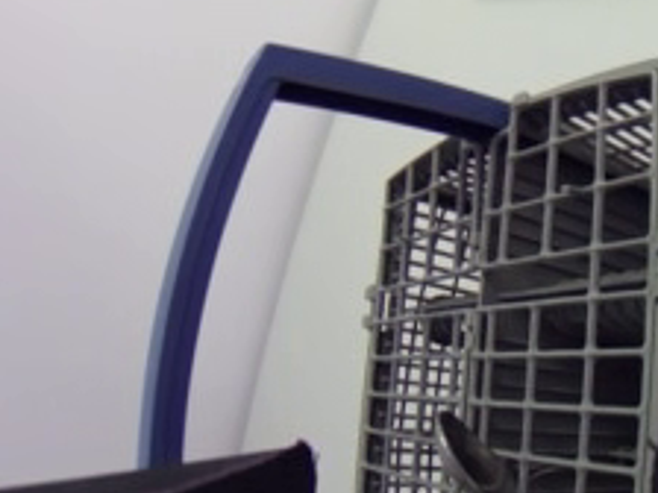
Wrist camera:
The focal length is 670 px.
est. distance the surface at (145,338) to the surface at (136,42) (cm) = 32
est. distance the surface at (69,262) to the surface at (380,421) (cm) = 55
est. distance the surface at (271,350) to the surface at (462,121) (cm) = 58
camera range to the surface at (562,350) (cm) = 16
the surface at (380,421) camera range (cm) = 25
